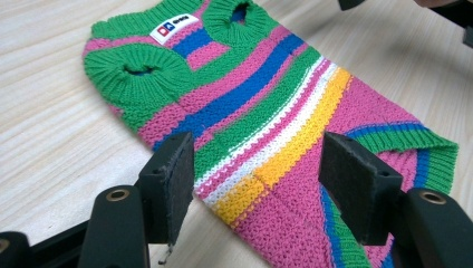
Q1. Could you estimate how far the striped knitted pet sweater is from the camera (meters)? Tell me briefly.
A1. In this image, the depth of the striped knitted pet sweater is roughly 0.172 meters.

